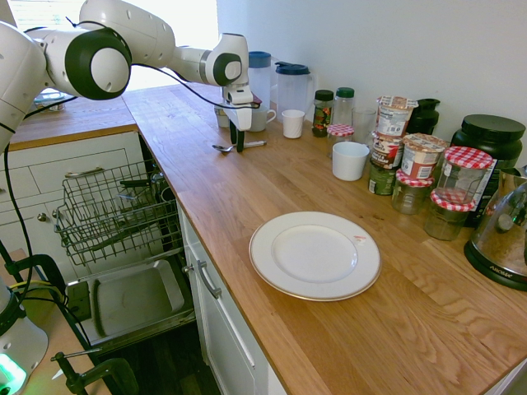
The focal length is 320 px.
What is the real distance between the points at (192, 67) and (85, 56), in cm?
40.8
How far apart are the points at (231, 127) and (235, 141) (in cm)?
5.0
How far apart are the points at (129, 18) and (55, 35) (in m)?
0.129
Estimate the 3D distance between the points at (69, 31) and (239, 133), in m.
0.547
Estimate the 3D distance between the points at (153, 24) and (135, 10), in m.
0.039
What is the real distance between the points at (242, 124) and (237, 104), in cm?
6.0
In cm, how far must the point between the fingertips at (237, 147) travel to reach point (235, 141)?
4.0
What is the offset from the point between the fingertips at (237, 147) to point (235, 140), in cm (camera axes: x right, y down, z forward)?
-1.1, -3.0, 2.6
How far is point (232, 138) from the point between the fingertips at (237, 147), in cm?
4.4
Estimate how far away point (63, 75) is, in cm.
50.2
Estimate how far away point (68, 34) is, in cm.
50.0
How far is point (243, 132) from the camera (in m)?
1.001
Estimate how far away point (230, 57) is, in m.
0.839
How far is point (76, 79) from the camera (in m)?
0.494
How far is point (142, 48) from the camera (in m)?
0.613
